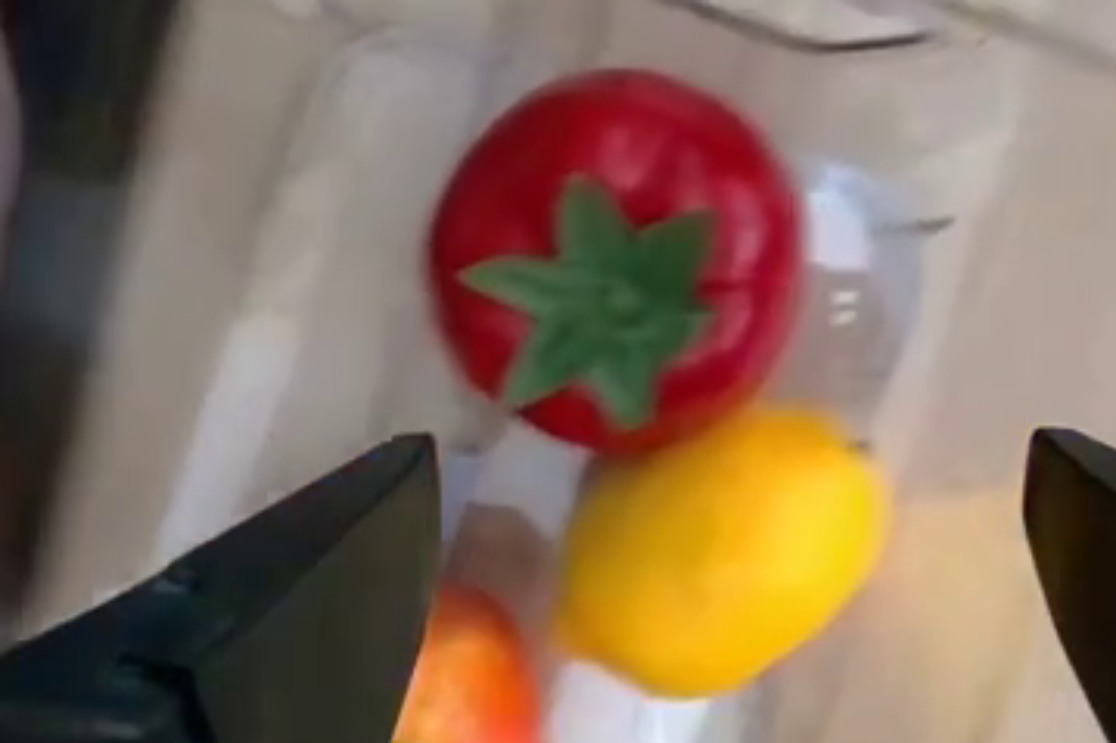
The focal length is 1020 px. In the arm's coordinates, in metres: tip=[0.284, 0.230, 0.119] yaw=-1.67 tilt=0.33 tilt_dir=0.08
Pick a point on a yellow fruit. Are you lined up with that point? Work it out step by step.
Yellow fruit: at (716, 545)
Spot straight below the gripper: (727, 403)
Error right in the picture ≈ -0.001 m
Error up in the picture ≈ -0.027 m
Picture right, in the arm's axes = (cos(yaw), sin(yaw)) = (cos(-1.67), sin(-1.67)) = (-0.099, -0.995)
Picture up, in the arm's axes = (-sin(yaw), cos(yaw)) = (0.995, -0.099)
Move = error right · picture right + error up · picture up = -0.001 · (-0.099, -0.995) + (-0.027) · (0.995, -0.099) = (-0.027, 0.004) m
New position = tip + move = (0.284, 0.230) + (-0.027, 0.004) = (0.257, 0.234) m
Length of the move = √((-0.027)² + 0.004²) = 0.027 m
Lined up (within 0.02 m)? 0.027 ≥ 0.02, so no
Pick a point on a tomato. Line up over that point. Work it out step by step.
Tomato: at (613, 256)
Spot straight below the gripper: (727, 403)
Error right in the picture ≈ -0.018 m
Error up in the picture ≈ 0.024 m
Picture right, in the arm's axes = (cos(yaw), sin(yaw)) = (cos(-1.67), sin(-1.67)) = (-0.099, -0.995)
Picture up, in the arm's axes = (-sin(yaw), cos(yaw)) = (0.995, -0.099)
Move = error right · picture right + error up · picture up = -0.018 · (-0.099, -0.995) + 0.024 · (0.995, -0.099) = (0.026, 0.016) m
New position = tip + move = (0.284, 0.230) + (0.026, 0.016) = (0.310, 0.246) m
Length of the move = √(0.026² + 0.016²) = 0.031 m
Lined up to begin with (within 0.02 m)? 0.031 ≥ 0.02, so no
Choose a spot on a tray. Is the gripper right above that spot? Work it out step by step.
Tray: at (1108, 116)
Spot straight below the gripper: (727, 403)
Error right in the picture ≈ 0.087 m
Error up in the picture ≈ 0.057 m
Picture right, in the arm's axes = (cos(yaw), sin(yaw)) = (cos(-1.67), sin(-1.67)) = (-0.099, -0.995)
Picture up, in the arm's axes = (-sin(yaw), cos(yaw)) = (0.995, -0.099)
Move = error right · picture right + error up · picture up = 0.087 · (-0.099, -0.995) + 0.057 · (0.995, -0.099) = (0.048, -0.092) m
New position = tip + move = (0.284, 0.230) + (0.048, -0.092) = (0.332, 0.138) m
Length of the move = √(0.048² + (-0.092)²) = 0.104 m
Lined up (within 0.02 m)? 0.104 ≥ 0.02, so no
